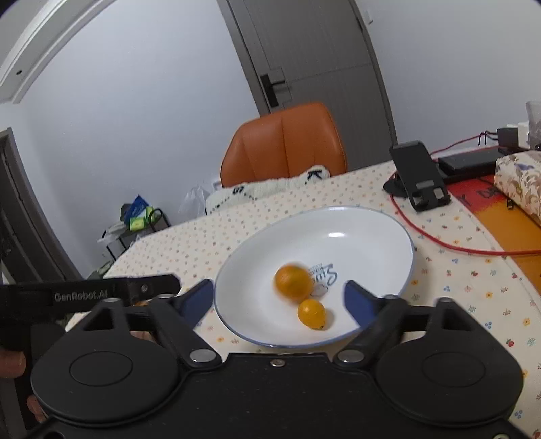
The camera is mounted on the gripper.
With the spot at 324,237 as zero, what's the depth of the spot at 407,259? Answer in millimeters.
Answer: -115
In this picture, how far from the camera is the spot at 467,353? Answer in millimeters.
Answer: 47
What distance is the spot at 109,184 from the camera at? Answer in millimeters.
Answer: 1826
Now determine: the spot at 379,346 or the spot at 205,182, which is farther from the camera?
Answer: spot at 205,182
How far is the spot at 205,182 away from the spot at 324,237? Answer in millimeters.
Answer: 1660
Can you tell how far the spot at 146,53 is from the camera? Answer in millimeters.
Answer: 1350
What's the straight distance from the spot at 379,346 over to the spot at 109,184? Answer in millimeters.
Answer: 2342
